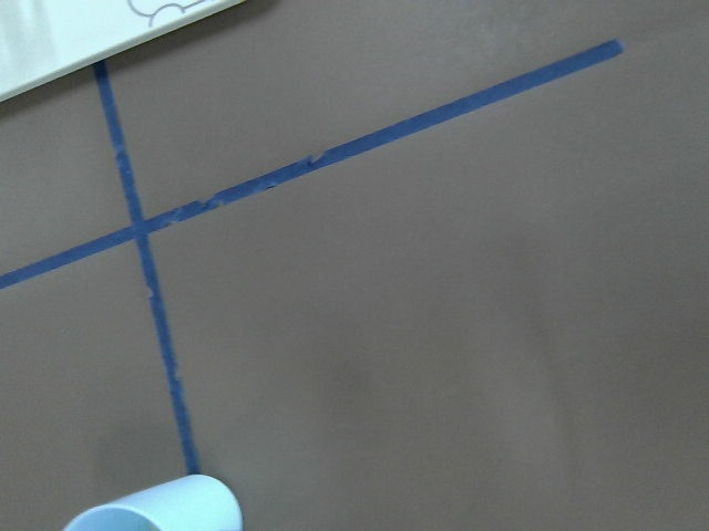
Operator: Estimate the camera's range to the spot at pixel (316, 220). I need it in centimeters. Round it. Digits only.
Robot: 33
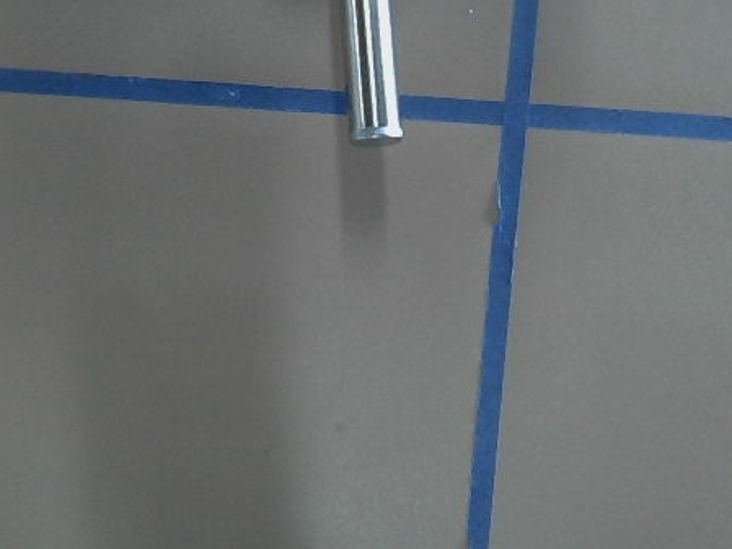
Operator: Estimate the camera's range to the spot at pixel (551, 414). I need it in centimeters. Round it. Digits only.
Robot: 33
